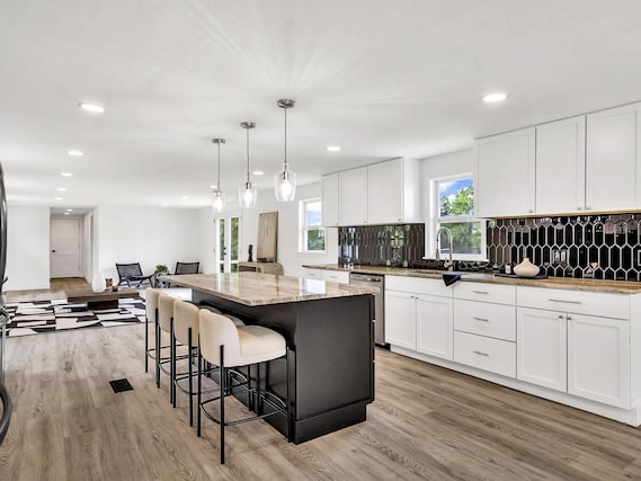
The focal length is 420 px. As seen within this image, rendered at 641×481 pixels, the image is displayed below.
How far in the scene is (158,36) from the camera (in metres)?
2.08

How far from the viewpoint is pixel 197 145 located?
443cm

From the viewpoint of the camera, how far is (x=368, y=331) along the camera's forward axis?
2.98 m

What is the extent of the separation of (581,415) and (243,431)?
94.8 inches

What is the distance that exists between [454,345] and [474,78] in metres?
2.42

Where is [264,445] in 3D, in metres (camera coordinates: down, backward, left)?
(1.27, -2.61, 0.35)

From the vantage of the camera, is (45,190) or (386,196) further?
(45,190)

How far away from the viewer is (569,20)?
190 cm

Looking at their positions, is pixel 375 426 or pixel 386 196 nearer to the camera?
pixel 375 426

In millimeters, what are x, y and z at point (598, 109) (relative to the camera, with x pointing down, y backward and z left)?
(-983, -3135, -2094)

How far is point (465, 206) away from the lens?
183 inches

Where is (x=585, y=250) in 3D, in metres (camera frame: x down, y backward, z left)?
(0.09, -3.57, -2.27)

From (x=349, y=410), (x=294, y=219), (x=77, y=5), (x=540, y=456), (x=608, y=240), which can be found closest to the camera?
(x=77, y=5)

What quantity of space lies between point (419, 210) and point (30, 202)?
954cm

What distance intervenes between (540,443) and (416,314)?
6.02ft

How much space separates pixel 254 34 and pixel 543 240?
3.17m

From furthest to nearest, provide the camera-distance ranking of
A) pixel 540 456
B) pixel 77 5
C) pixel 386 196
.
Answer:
pixel 386 196, pixel 540 456, pixel 77 5

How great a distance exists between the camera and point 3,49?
86.9 inches

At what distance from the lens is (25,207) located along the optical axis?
10938mm

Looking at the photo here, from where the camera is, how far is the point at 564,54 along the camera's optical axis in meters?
2.24

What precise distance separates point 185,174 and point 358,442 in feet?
15.7

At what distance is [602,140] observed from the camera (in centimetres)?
315

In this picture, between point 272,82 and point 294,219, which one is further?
point 294,219
